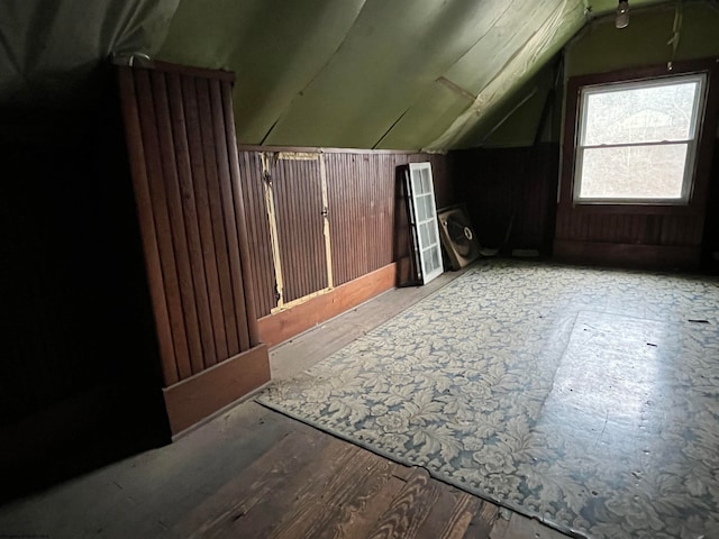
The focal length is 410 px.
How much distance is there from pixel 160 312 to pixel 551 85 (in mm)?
5219

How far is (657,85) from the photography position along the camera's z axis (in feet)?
14.7

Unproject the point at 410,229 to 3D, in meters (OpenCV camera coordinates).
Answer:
(0.56, -0.44, 4.48)

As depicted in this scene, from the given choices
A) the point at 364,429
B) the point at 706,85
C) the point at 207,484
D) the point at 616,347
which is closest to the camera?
the point at 207,484

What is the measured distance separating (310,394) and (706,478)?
1794mm

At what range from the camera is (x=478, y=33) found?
3.12m

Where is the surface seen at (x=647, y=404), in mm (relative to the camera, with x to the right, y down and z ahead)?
(1492, 701, 2121)

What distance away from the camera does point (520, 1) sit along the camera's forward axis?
10.2ft

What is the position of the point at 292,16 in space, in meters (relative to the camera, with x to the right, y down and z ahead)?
(-0.32, -1.21, 1.95)

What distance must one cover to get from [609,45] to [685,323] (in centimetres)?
331

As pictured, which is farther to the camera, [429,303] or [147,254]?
[429,303]

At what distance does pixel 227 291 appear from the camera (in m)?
2.19

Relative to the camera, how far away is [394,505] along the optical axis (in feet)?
5.03

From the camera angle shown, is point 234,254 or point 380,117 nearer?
point 234,254

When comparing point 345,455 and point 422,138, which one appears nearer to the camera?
point 345,455

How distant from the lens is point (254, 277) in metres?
2.80

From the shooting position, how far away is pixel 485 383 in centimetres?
238

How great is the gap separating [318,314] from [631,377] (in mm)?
2179

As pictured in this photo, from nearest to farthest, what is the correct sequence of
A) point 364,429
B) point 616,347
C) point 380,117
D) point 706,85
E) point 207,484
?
point 207,484 < point 364,429 < point 616,347 < point 380,117 < point 706,85

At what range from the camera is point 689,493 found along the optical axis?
155cm

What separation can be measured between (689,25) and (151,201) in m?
5.44

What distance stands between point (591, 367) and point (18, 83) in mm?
3147

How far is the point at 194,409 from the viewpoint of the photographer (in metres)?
2.06
